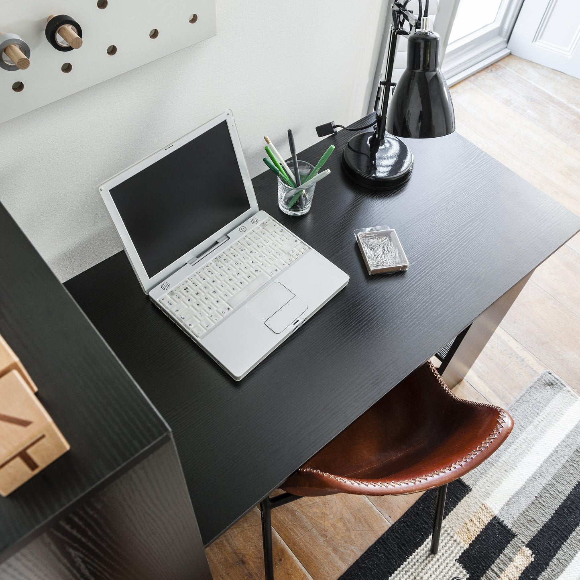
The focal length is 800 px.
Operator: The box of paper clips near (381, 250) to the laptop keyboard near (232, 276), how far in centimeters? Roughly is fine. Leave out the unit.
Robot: 28
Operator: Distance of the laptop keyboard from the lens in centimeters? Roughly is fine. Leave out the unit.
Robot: 138
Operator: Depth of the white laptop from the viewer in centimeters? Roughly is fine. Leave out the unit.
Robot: 142
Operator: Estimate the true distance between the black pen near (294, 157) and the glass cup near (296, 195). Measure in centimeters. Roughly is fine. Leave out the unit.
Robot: 7
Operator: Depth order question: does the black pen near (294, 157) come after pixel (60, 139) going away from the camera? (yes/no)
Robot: yes
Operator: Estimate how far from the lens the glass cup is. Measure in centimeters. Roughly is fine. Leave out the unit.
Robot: 146
